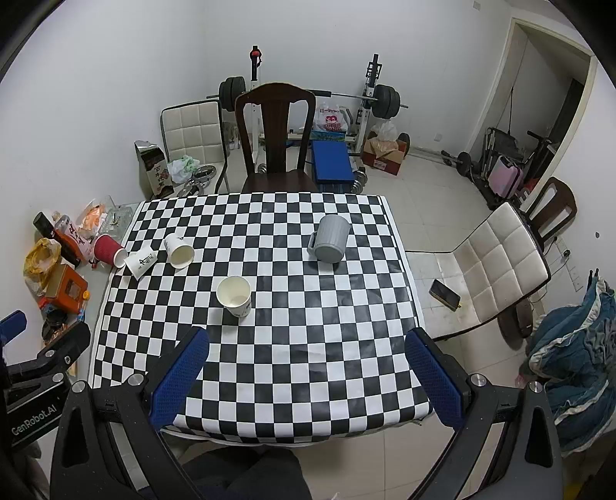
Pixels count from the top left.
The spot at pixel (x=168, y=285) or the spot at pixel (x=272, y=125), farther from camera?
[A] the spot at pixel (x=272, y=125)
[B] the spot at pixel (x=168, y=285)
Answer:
A
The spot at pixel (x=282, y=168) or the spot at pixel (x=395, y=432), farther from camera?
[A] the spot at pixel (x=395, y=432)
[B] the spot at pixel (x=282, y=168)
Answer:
B
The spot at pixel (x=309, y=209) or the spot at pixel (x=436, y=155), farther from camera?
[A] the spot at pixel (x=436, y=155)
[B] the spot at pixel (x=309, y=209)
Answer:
A
